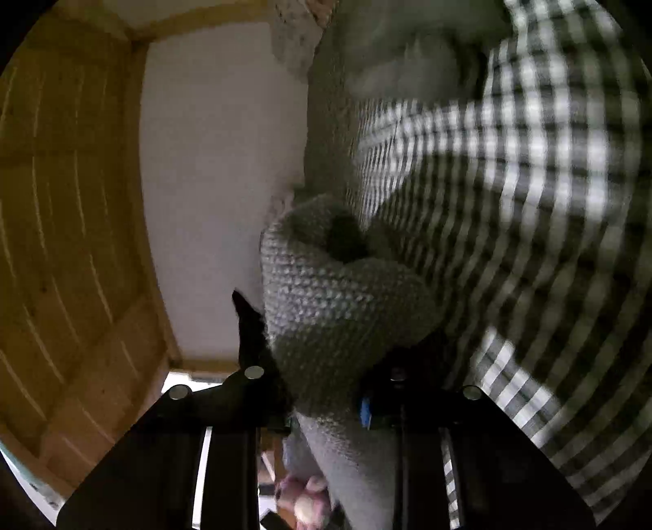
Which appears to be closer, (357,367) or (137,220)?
(357,367)

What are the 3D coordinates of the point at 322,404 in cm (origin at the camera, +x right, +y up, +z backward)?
(0.0, -5.1, -8.1)

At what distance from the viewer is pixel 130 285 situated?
0.966 metres

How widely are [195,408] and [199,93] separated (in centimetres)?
118.6

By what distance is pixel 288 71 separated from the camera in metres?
0.825

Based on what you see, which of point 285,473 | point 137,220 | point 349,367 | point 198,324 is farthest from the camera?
point 198,324

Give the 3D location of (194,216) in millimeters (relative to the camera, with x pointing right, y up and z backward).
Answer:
(-599, 219, -1047)

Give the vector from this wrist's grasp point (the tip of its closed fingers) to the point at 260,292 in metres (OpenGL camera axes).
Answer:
(-0.318, -0.112, -1.110)

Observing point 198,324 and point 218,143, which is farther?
point 198,324

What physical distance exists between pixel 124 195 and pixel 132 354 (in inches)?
30.22

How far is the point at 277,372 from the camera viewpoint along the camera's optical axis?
86mm

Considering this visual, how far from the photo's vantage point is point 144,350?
3.390 feet

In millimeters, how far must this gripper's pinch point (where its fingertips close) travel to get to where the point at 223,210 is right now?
1068

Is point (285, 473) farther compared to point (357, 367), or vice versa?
point (285, 473)

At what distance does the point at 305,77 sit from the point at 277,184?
0.490 m

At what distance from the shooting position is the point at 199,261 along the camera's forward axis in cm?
113.9

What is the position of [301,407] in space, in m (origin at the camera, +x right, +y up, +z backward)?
(-0.008, -0.053, -0.081)

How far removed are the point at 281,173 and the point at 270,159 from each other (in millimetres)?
78

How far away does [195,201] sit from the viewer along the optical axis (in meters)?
1.020

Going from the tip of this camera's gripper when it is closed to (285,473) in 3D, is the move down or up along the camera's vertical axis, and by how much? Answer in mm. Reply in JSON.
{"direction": "down", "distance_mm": 830}

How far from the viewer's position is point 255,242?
1133mm

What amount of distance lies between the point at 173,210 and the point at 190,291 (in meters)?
0.440

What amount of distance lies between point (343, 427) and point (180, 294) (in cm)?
137.0

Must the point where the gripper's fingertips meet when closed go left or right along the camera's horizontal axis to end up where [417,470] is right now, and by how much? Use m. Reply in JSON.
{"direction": "right", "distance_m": 0.022}

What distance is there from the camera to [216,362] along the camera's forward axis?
1398 millimetres

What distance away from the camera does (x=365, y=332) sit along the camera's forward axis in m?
0.082

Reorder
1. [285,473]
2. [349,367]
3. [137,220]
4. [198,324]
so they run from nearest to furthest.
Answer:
[349,367]
[285,473]
[137,220]
[198,324]
